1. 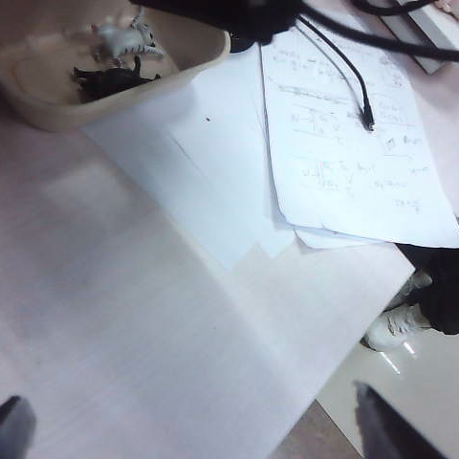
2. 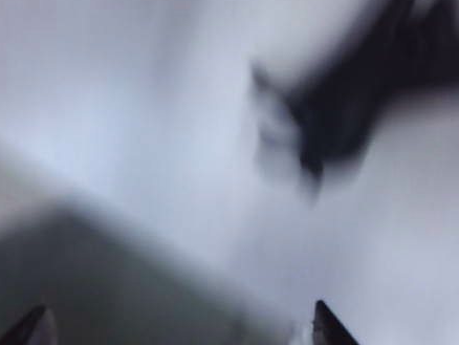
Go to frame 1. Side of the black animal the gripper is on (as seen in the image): right
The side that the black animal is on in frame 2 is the right.
